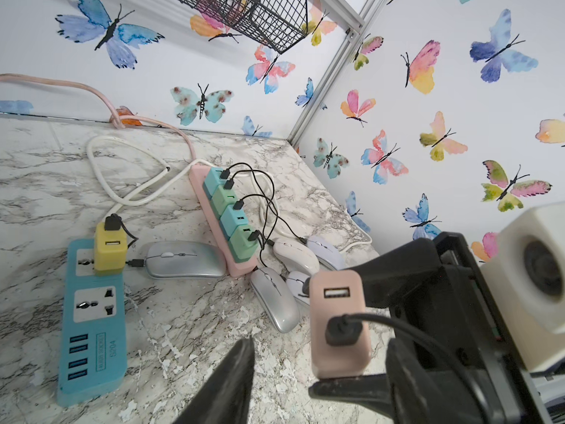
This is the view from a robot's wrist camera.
**Question:** Fingertips to the blocky pink charger at 340,360: how far? A rough figure will do. Don't use digits.
**Answer:** twenty millimetres

**Question:** Give me the fingertip distance to the pink power strip at 219,219. A rough figure will do. Don't use digits.
**Answer:** three hundred seventy-eight millimetres

**Question:** side-to-side offset of the yellow charger at 110,250 from fingertips
A rough figure will do. Don't use digits.
**Answer:** left: two hundred twenty millimetres

**Question:** Sideways, where's the flat blue power strip at 93,326 compared to the fingertips? A rough figure will do. Don't use digits.
**Answer:** left: two hundred twenty-eight millimetres

**Question:** Say the depth of the flat blue power strip at 93,326. A rough figure will do. Don't use digits.
**Answer:** two hundred fifty-three millimetres

**Question:** The yellow charger at 110,250: still ahead of the fingertips after they advance 100 millimetres in the direction they face? Write 1 for yes and 0 for no.
**Answer:** 1

